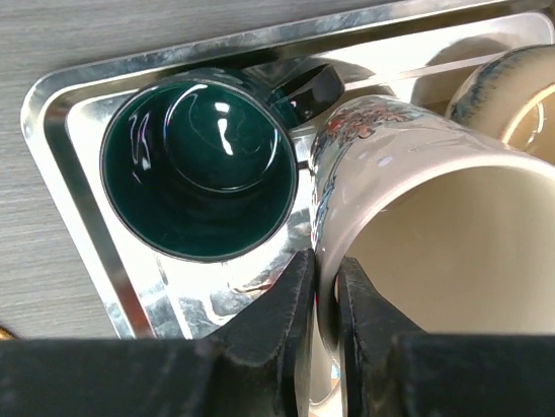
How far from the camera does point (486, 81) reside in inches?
8.34

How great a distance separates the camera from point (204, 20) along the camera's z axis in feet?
0.859

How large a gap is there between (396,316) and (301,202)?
0.706 feet

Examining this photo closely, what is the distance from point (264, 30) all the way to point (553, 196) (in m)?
0.186

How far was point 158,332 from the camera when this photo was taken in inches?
13.49

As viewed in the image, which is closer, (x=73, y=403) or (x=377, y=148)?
(x=73, y=403)

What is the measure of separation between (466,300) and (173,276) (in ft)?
0.698

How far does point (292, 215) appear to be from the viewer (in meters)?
0.305

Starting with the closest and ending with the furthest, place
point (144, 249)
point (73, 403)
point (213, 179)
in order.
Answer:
1. point (73, 403)
2. point (213, 179)
3. point (144, 249)

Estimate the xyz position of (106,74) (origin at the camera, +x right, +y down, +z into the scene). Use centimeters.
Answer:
(-9.7, -7.7, 26.5)

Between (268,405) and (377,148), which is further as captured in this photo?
(377,148)

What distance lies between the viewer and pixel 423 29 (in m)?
0.256

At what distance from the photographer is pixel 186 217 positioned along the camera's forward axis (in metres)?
0.249

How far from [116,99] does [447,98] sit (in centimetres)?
20.6

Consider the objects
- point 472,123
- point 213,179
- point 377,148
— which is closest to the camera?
point 377,148

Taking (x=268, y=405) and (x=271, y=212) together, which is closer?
(x=268, y=405)

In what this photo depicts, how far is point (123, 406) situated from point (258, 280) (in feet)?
0.974

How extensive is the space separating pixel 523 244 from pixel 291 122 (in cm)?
11.5

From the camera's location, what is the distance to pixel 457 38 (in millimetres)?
258

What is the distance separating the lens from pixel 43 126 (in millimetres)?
277

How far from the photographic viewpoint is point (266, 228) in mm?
217

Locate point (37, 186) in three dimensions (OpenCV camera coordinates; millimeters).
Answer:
(-153, -14, 303)

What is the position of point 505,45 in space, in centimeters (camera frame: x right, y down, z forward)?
(14.3, -10.3, 25.9)
